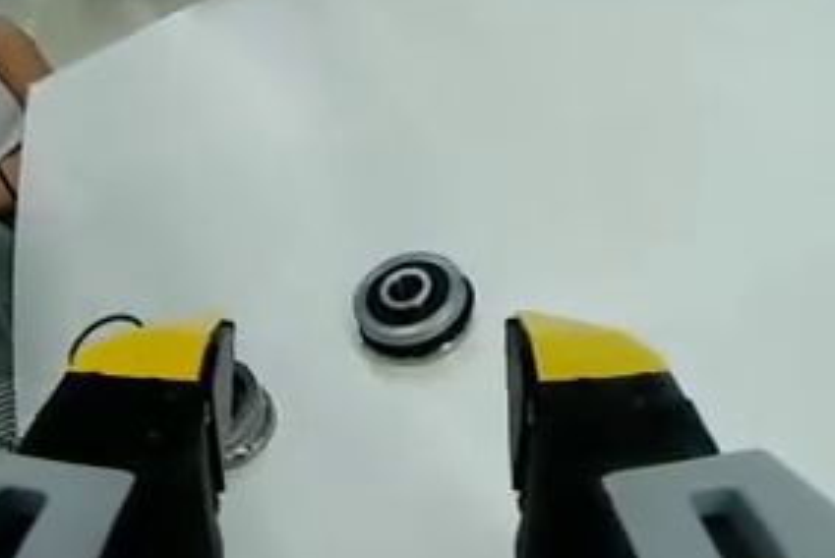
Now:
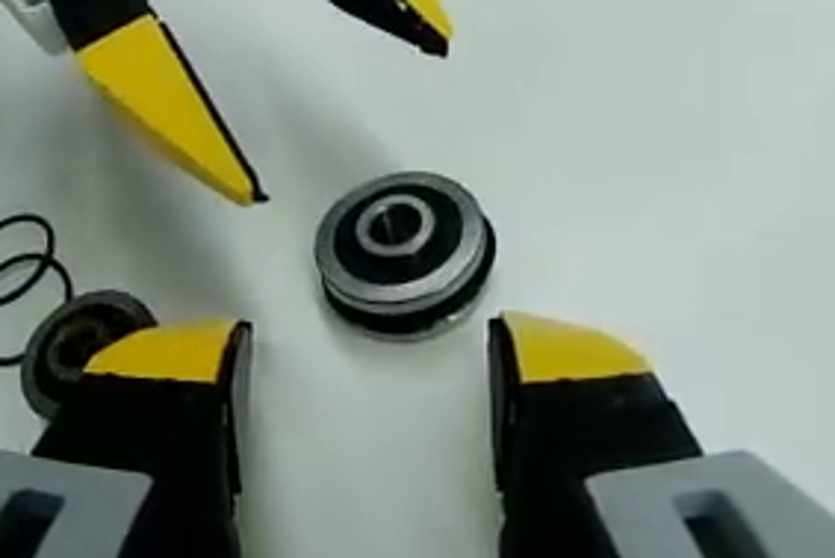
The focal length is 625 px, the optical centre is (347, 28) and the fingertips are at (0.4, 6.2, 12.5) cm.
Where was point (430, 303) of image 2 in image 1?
[432, 335]
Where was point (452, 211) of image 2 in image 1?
[444, 276]
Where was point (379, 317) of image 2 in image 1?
[400, 348]
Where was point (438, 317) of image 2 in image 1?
[438, 345]
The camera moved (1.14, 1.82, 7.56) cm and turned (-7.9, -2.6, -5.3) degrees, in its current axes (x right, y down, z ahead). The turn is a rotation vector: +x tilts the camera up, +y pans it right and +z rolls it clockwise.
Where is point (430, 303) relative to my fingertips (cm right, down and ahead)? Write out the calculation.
Match in image 1: (432, 335)
Lens distortion: too large to triangulate
Depth ≈ 12.8 cm
Right of the camera ≈ 1.8 cm
Down from the camera ≈ 6.1 cm
Offset = (right, down, depth) − fingertips = (1.8, 6.1, 12.8) − (0.4, 6.2, 12.5) = (1.4, -0.1, 0.3) cm
If I closed now, would that point be between the fingertips? yes
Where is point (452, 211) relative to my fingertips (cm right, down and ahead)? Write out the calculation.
Match in image 1: (444, 276)
Lens distortion: too large to triangulate
Depth ≈ 14.5 cm
Right of the camera ≈ 2.6 cm
Down from the camera ≈ 4.4 cm
Offset = (right, down, depth) − fingertips = (2.6, 4.4, 14.5) − (0.4, 6.2, 12.5) = (2.2, -1.8, 2.0) cm
If I closed now, would that point be between the fingertips? no
